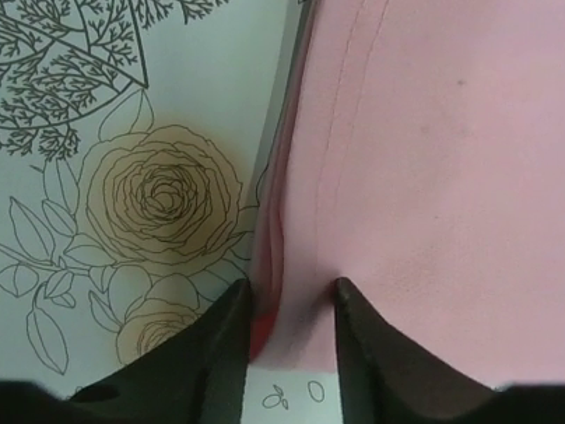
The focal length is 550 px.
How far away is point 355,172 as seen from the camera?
0.476ft

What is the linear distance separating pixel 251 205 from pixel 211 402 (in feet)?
0.235

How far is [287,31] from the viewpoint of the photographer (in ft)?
0.442

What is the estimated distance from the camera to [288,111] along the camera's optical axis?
13.8cm

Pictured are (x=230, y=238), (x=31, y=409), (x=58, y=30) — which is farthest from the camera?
(x=230, y=238)

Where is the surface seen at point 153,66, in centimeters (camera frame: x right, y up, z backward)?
(-3.1, 3.4, -13.1)

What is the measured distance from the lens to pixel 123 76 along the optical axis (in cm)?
13.0

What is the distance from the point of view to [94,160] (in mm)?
135

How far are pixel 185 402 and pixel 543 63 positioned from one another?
0.427ft

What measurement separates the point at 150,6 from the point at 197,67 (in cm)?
1.7

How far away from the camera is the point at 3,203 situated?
0.437ft

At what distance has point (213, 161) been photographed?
141 mm

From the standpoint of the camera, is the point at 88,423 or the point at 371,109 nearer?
the point at 88,423

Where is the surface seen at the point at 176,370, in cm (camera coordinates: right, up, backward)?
(-1.6, -2.4, -8.5)

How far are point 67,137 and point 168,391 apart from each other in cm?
7.9

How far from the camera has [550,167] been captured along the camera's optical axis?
0.158 metres

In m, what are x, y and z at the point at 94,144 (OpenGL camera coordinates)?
(-0.045, 0.016, -0.134)

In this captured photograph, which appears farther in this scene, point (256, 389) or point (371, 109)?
point (256, 389)

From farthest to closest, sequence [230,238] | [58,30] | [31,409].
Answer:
[230,238] → [58,30] → [31,409]

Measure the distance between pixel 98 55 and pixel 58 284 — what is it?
5.9cm

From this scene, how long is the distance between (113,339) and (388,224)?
0.081m

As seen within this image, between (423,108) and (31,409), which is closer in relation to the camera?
(31,409)

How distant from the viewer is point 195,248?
0.146 m
